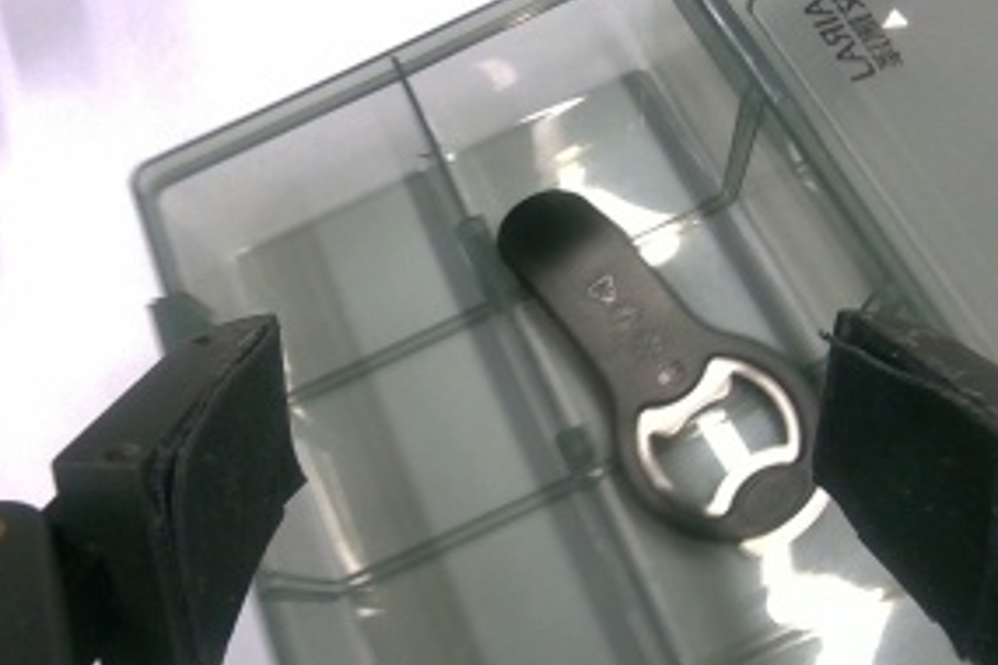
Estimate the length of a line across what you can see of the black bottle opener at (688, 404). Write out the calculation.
Real size ~ 9.6 cm
Endpoints: (504, 220), (796, 512)
Size in pixels = sqrt((796 - 504)**2 + (512 - 220)**2) = 413 px
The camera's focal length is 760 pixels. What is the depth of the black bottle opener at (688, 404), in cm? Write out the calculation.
Depth = focal length * real size / size in pixels = 760 * 9.6 / 413 = 17.7 cm
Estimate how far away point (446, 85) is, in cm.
21.3
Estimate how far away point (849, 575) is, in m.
0.160
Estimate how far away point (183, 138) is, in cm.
22.4
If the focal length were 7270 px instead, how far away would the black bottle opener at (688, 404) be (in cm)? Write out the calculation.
Depth = focal length * real size / size in pixels = 7270 * 9.6 / 413 = 169.0 cm
